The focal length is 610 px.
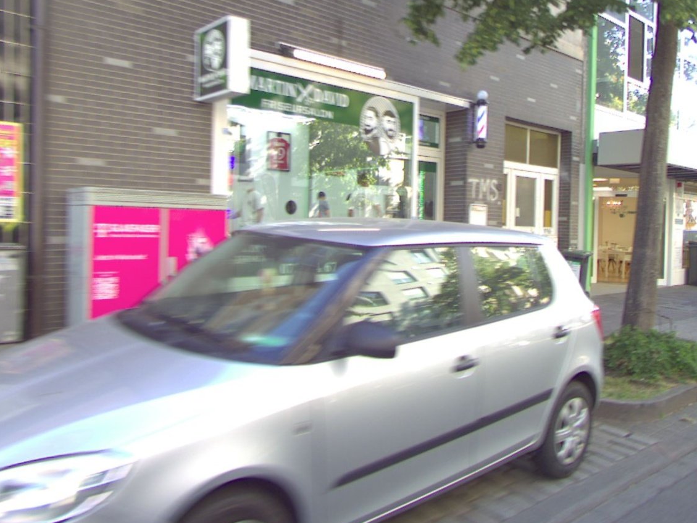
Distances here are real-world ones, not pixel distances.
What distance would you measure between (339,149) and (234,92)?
7.01m

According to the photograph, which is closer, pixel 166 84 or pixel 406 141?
pixel 166 84

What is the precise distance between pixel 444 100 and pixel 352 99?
2241 mm

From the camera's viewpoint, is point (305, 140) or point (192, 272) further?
point (305, 140)

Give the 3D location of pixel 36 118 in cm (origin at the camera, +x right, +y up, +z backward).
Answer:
(-276, 121, -529)

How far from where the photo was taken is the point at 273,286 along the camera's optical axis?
122 inches

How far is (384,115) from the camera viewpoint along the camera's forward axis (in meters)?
8.25

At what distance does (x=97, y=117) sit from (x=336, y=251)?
3.95m

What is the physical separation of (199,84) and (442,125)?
4.65 m

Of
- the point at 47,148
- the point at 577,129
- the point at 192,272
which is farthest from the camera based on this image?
the point at 577,129

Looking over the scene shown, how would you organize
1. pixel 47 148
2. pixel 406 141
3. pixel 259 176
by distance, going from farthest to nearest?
pixel 259 176
pixel 406 141
pixel 47 148

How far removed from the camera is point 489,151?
990cm

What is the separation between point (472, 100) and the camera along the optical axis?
9.55 m

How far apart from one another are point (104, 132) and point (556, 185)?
883 cm

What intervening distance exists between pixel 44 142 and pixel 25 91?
0.47 m

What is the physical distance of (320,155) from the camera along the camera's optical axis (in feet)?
44.2

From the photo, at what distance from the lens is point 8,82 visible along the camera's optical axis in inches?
204

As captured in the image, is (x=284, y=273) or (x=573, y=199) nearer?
(x=284, y=273)

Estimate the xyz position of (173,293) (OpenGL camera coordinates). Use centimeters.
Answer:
(-87, -15, -301)

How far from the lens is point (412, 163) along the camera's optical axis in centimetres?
875

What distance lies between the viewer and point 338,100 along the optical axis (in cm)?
764

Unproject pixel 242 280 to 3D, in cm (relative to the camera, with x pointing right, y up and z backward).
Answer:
(-50, -9, -287)

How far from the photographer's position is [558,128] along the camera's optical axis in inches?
463
